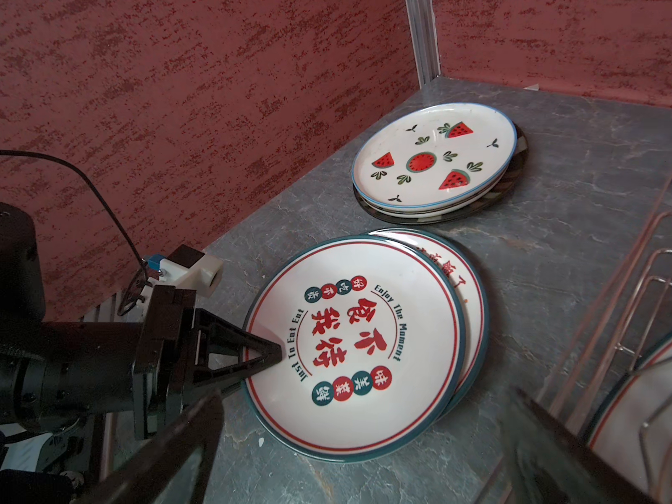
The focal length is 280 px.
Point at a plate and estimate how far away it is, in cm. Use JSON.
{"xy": [360, 308], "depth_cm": 28.5}
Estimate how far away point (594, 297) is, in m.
0.235
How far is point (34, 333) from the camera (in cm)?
17.2
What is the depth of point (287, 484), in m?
0.229
